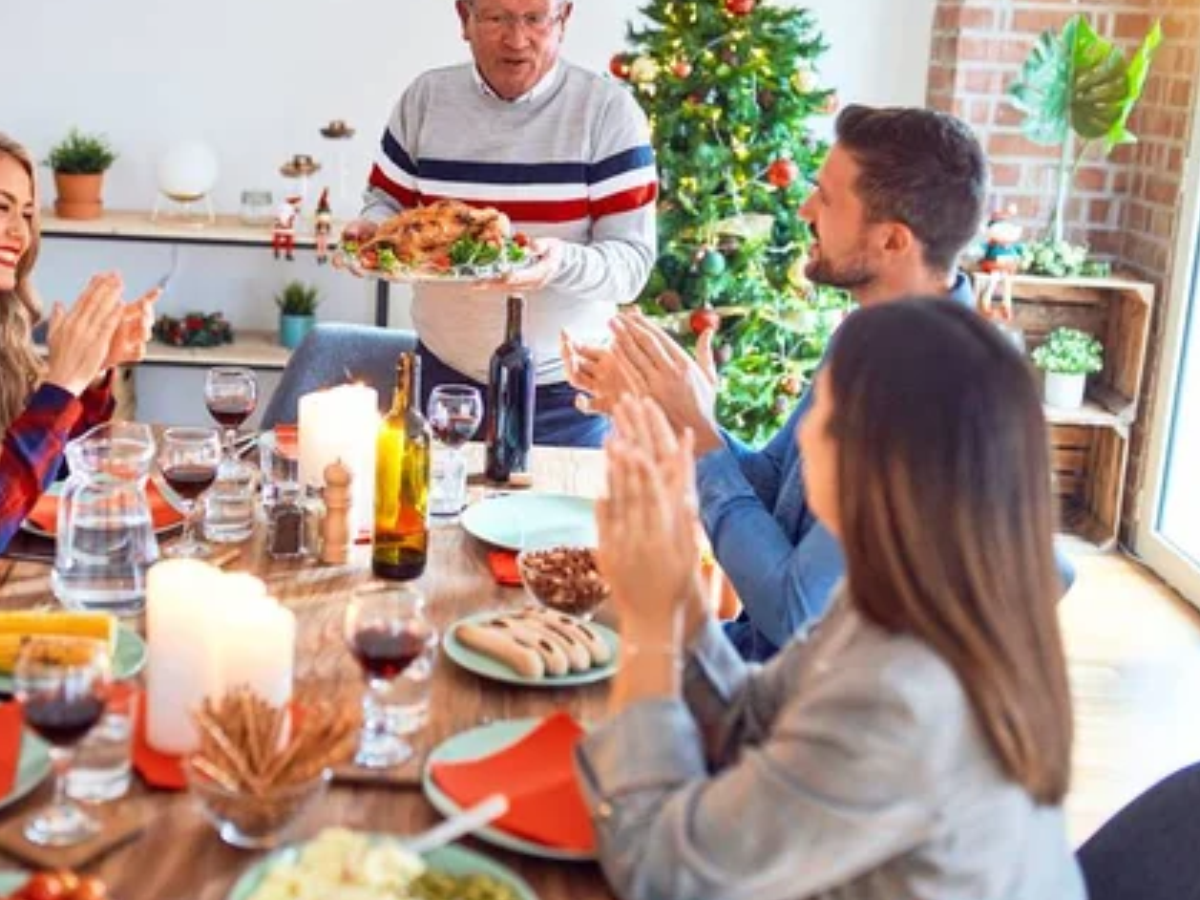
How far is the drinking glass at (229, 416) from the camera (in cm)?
234.8
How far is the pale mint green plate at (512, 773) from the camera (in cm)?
155.9
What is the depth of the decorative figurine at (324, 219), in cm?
497.1
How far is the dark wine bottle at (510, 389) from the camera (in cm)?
258.0
